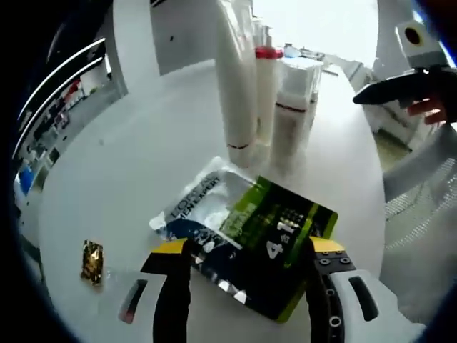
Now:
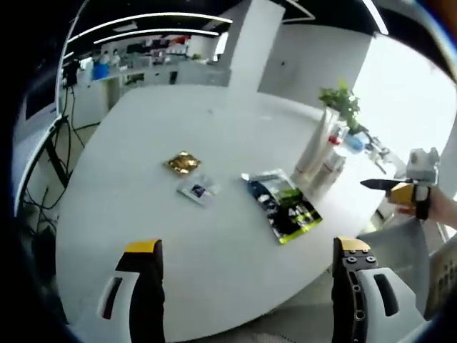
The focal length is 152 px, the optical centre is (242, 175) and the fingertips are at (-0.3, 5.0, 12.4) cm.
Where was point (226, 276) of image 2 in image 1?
out of view
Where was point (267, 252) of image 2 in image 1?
out of view
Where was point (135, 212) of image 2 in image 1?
out of view
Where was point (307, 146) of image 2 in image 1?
[222, 94]
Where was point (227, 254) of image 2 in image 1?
out of view
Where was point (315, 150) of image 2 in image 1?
[241, 87]
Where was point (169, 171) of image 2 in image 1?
[89, 287]
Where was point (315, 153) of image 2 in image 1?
[245, 95]
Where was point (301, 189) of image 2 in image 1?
[263, 173]
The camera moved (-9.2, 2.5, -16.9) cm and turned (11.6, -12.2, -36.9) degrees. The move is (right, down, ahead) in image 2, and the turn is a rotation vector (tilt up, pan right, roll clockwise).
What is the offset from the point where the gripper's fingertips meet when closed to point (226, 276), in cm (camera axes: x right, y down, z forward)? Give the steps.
In image 1: out of view, so can't triangulate
Estimated depth ~ 16.3 cm
Right of the camera ~ -2.1 cm
Down from the camera ~ 13.0 cm
Offset = (right, down, depth) - fingertips = (-2.1, 13.0, 16.3) - (-0.3, 5.0, 12.4) = (-1.8, 8.0, 3.9) cm
Is that point where the fingertips would close? no
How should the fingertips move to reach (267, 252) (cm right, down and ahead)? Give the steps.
In image 1: out of view, so can't triangulate
Estimated depth ~ 20.2 cm
Right of the camera ~ 3.7 cm
Down from the camera ~ 11.3 cm
Offset = (right, down, depth) - fingertips = (3.7, 11.3, 20.2) - (-0.3, 5.0, 12.4) = (4.0, 6.3, 7.8) cm
Is that point where the fingertips would close? no
